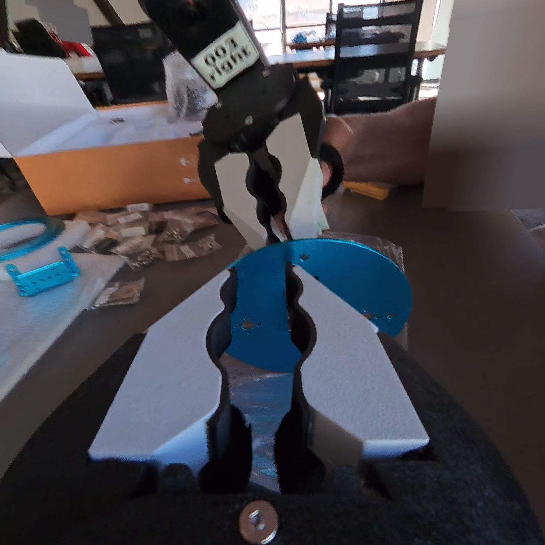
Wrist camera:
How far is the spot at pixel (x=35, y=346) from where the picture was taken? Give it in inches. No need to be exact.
10 inches
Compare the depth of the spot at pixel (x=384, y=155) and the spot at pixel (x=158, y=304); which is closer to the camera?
the spot at pixel (x=158, y=304)
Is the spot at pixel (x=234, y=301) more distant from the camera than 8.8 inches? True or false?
false
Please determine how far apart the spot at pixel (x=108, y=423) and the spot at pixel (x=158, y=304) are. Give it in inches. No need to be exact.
10 inches
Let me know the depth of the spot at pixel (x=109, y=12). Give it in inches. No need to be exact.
210 inches
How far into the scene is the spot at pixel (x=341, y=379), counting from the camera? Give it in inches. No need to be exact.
3 inches
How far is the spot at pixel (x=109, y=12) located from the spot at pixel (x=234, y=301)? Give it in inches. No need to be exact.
277 inches
